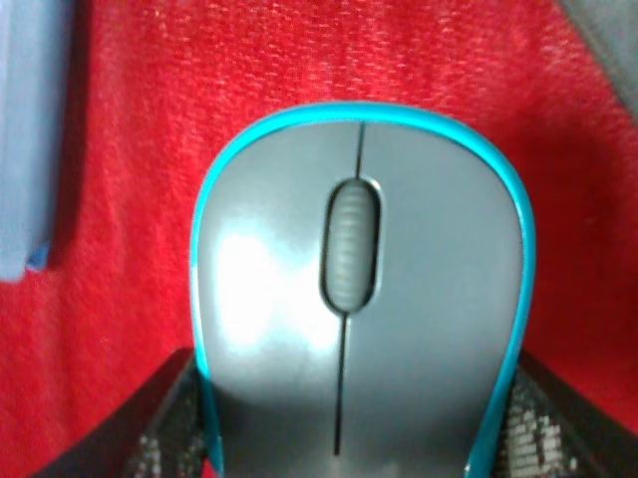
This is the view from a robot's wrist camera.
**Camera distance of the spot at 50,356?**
Around 9.3 inches.

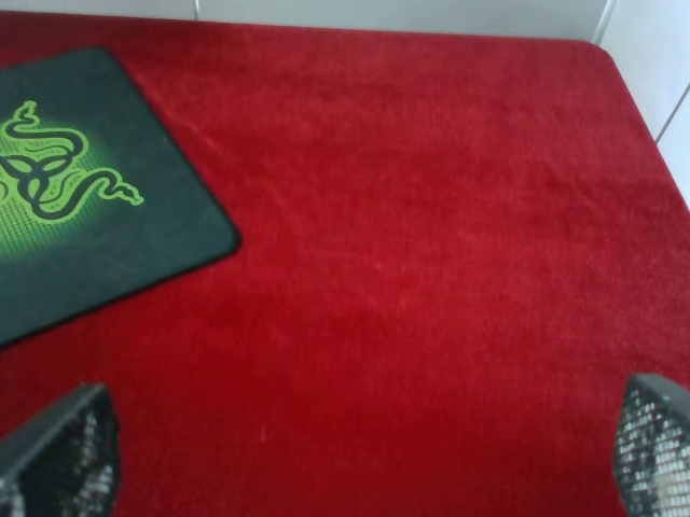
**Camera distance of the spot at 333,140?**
Around 21.4 inches.

